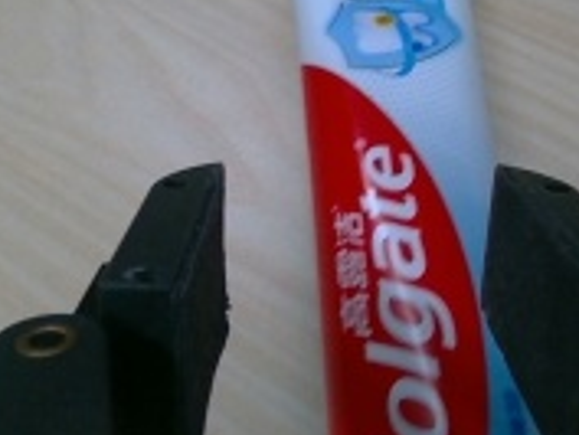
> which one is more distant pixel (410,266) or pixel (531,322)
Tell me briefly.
Pixel (410,266), I'd say.
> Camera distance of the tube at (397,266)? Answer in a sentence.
Its depth is about 13.8 cm.
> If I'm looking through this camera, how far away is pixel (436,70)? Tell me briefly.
15.9 cm, roughly.
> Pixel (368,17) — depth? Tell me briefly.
Maybe 16.6 cm.
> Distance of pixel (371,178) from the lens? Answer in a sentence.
I'd estimate 14.7 cm.
